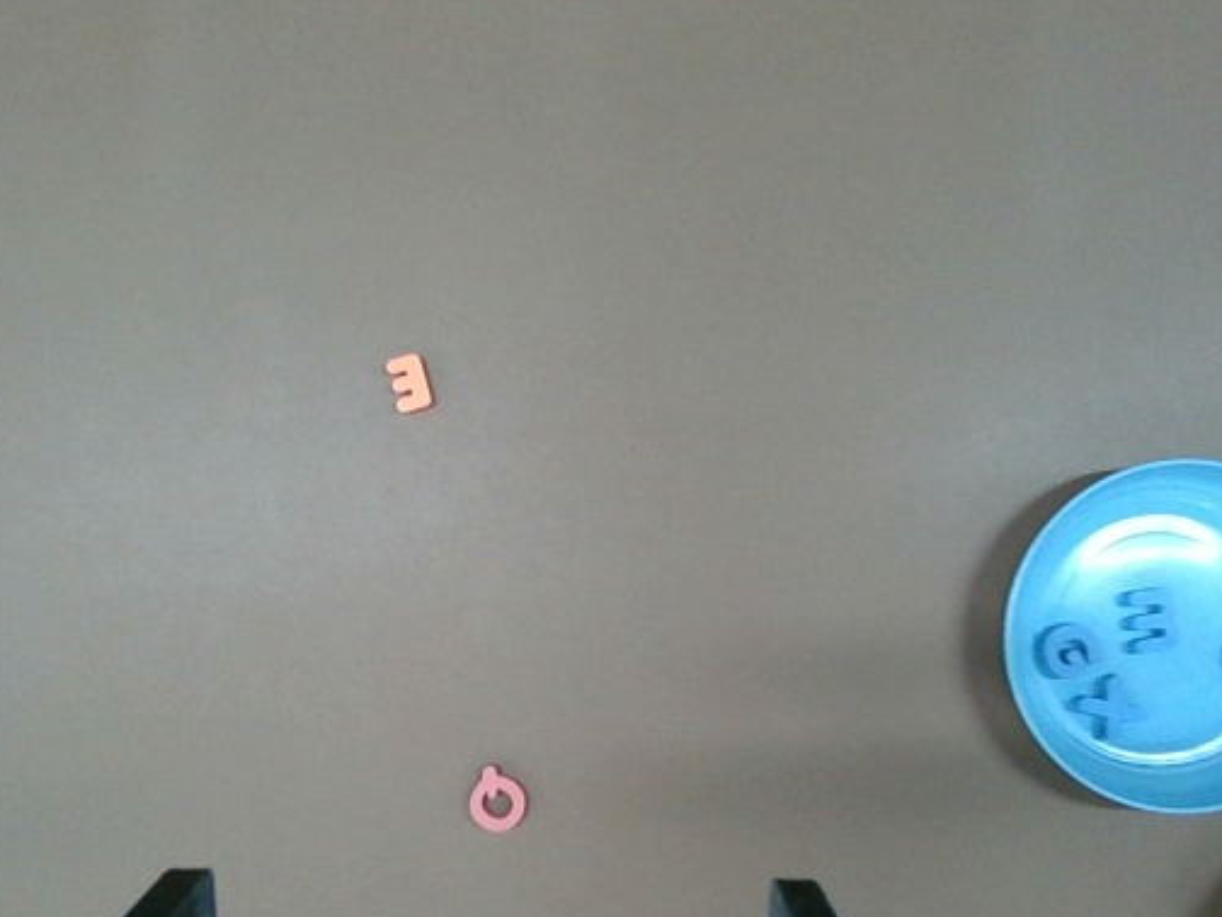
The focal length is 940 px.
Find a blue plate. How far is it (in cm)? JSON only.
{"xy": [1162, 624], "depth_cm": 56.5}
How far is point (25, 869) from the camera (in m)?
0.611
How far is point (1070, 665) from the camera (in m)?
0.567
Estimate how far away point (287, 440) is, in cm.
59.3
